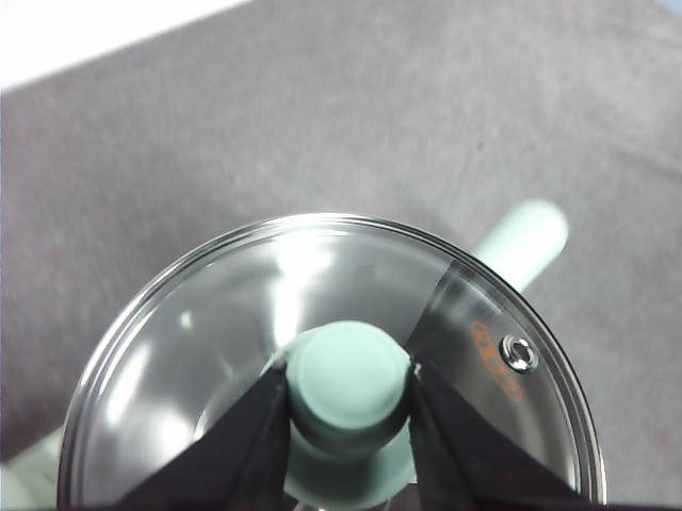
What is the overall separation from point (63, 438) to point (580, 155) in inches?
17.22

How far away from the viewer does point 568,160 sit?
43.1 centimetres

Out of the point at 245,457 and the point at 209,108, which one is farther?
the point at 209,108

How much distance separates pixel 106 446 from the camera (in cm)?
14.5

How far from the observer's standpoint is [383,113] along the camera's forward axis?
17.38 inches

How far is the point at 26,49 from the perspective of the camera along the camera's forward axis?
402 mm

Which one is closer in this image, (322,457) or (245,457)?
(245,457)

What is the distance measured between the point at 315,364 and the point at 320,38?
44.9cm

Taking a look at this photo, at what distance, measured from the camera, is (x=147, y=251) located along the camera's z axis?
13.47 inches

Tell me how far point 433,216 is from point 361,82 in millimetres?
163

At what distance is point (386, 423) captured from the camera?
106 mm

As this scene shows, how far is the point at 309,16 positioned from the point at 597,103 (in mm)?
302

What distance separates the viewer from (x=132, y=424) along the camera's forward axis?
152mm

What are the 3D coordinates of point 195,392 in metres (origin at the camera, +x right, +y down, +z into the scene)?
(-0.053, 0.047, 0.166)

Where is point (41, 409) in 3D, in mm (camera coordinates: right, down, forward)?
(-179, 89, 282)

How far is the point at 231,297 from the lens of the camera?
174 mm

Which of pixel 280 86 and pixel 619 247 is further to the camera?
pixel 280 86

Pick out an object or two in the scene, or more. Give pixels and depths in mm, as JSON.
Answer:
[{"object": "lid", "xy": [203, 352], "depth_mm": 169}]
